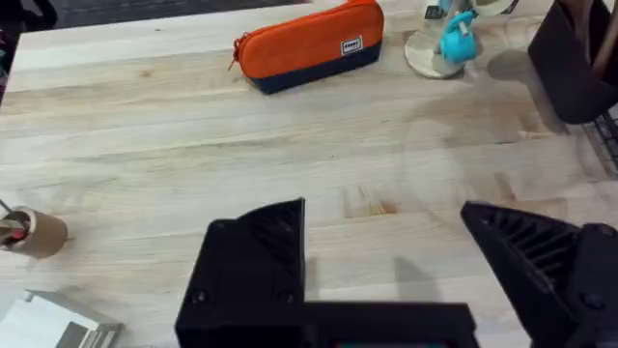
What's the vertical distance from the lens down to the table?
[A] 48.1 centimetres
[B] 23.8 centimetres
A

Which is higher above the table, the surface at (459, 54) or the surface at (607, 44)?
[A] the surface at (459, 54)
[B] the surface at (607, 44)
B

